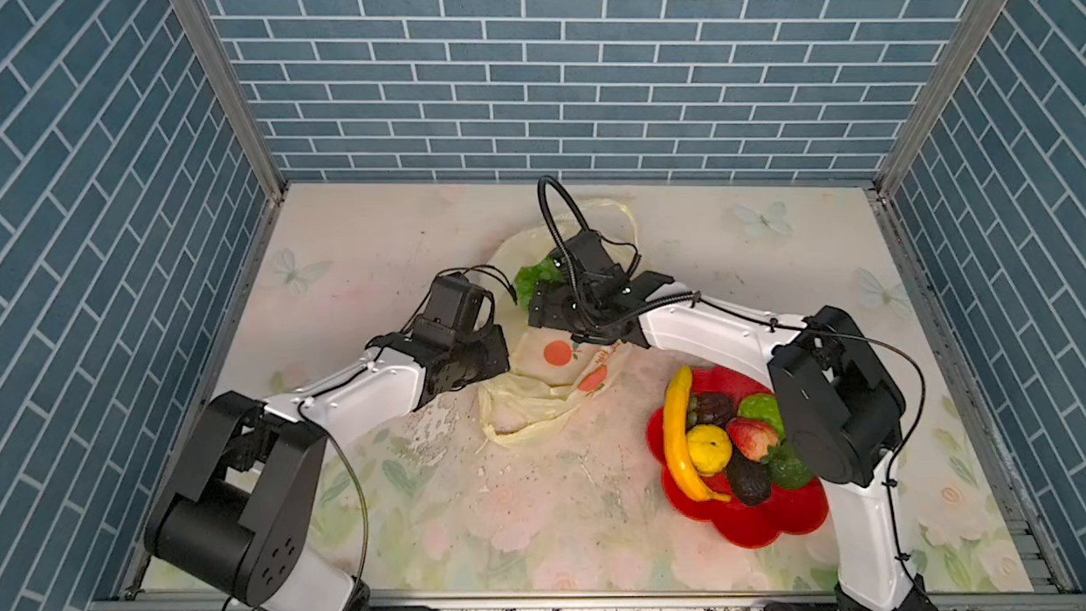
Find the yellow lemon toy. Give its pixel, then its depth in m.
(710, 448), 0.844 m
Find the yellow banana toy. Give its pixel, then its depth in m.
(676, 403), 0.872 m
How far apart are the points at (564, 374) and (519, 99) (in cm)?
48.0
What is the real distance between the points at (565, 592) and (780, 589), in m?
0.269
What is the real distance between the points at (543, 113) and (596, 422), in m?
0.544
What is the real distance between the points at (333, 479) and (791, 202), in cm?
92.0
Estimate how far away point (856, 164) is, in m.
1.247
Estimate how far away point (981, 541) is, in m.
0.831
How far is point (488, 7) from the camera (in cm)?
99.0
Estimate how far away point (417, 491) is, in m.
0.867
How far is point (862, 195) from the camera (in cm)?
123.1
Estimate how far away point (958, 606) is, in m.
0.789
